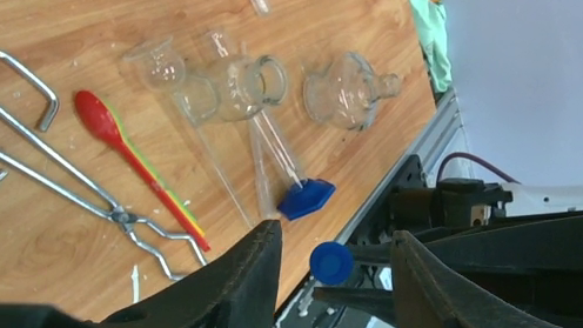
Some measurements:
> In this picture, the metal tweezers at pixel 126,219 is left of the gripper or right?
The side of the gripper that the metal tweezers at pixel 126,219 is on is the left.
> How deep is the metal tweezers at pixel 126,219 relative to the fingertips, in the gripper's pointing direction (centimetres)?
The remaining forward travel before the fingers are even with the metal tweezers at pixel 126,219 is 8.5 centimetres.
